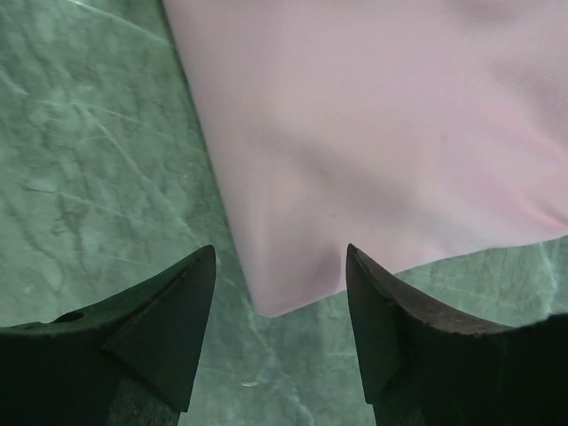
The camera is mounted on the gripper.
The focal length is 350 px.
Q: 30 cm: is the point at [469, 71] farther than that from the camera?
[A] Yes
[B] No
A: B
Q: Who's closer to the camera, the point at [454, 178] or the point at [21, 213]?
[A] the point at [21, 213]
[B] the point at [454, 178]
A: A
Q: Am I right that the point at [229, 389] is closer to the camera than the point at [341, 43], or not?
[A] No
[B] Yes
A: A
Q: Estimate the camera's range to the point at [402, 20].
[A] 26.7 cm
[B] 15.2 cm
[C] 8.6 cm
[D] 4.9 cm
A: B
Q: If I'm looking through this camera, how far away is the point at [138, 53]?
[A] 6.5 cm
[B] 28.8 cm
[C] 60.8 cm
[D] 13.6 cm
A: D
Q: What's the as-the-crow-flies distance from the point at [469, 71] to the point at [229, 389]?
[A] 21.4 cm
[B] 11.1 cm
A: A
